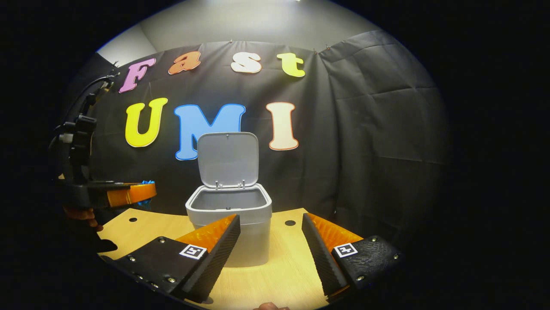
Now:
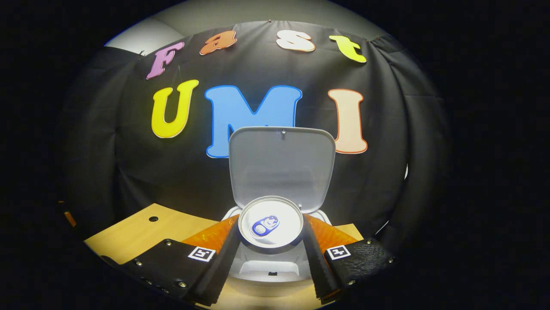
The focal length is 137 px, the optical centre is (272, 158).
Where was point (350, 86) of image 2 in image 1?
[286, 98]
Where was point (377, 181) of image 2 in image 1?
[314, 170]
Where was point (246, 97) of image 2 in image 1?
[205, 113]
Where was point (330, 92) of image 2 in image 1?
[268, 105]
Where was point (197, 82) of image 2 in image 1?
[166, 100]
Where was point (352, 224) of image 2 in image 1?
[302, 208]
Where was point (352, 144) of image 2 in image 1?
[285, 143]
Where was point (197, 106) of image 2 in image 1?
[166, 121]
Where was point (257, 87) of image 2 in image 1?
[213, 105]
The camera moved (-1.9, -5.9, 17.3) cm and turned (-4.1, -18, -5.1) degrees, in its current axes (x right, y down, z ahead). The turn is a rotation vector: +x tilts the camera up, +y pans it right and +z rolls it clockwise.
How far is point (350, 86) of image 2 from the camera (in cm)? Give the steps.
Match in image 1: (286, 98)
Lens distortion: too large to triangulate
Depth ≈ 42.4 cm
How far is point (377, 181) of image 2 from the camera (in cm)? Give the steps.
Match in image 1: (314, 170)
Lens distortion: too large to triangulate
Depth ≈ 48.2 cm
